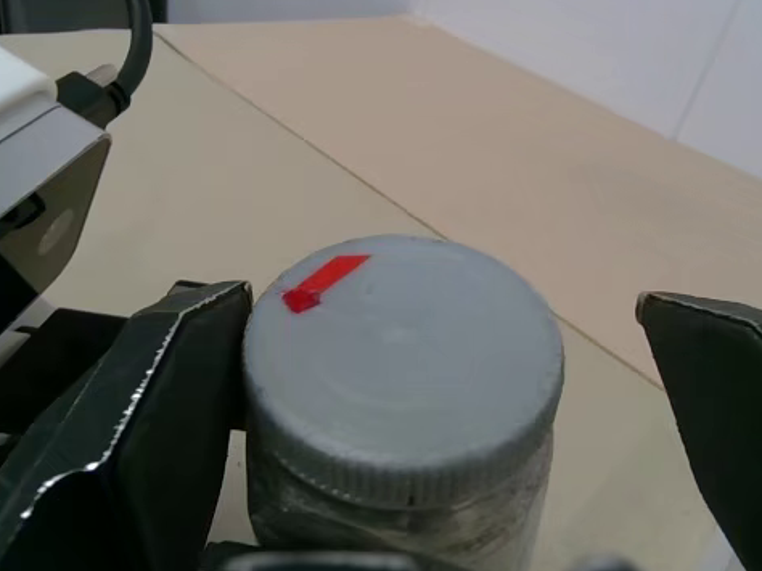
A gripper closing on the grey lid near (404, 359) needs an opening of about 4.2 cm.
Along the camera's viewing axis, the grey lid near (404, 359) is 7.9 cm out.
